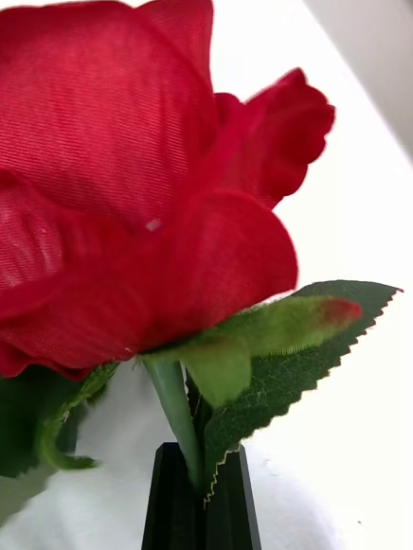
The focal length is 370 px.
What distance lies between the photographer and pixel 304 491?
0.119m

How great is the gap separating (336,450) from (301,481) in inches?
0.59

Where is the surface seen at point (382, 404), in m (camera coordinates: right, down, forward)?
(0.055, 0.040, 0.118)

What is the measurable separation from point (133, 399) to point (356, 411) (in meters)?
0.070

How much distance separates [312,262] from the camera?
11.7 cm

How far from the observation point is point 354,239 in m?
0.117

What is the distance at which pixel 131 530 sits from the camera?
4.75 inches

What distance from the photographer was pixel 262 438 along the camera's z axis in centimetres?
12.0

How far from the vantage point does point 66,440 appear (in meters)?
0.115

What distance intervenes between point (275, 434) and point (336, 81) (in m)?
0.113

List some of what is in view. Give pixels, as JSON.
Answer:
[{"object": "deep-red artificial rose", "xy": [132, 170]}]

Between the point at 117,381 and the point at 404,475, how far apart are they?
0.094m

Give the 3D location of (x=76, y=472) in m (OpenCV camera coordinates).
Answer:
(-0.042, 0.064, 0.118)

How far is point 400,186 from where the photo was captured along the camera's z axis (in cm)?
11.7

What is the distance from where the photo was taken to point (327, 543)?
11.9cm
